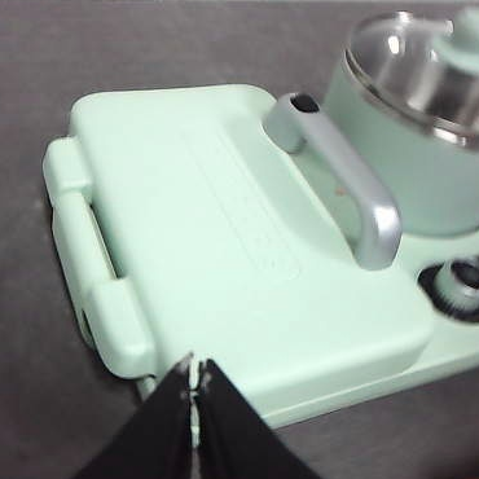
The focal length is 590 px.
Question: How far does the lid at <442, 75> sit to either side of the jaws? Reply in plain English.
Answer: I need to move sideways to line up with the lid at <442, 75>, and the move is 17.1 centimetres right.

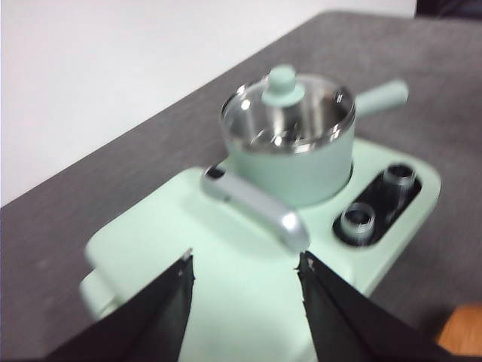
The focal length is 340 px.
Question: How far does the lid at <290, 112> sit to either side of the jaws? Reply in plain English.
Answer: I need to move sideways to line up with the lid at <290, 112>, and the move is 4.9 centimetres right.

